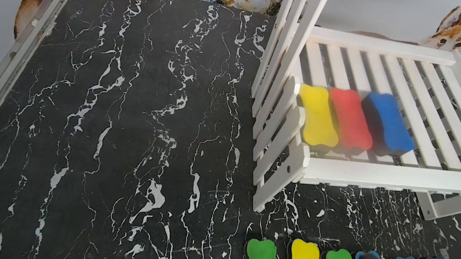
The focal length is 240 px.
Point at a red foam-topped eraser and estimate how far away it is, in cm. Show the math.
Location: (355, 134)
Endpoints: (344, 90), (357, 149)
Size in pixels = √((357 − 344)² + (149 − 90)²) = 60 px
Real size ≈ 6.6 cm
Depth = focal length × real size ÷ size in pixels = 240 × 6.6 ÷ 60 = 26.4 cm
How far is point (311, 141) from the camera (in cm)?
23.3
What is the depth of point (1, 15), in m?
0.41
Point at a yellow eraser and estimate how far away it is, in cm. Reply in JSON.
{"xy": [319, 128], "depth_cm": 24.1}
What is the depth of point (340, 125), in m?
0.25
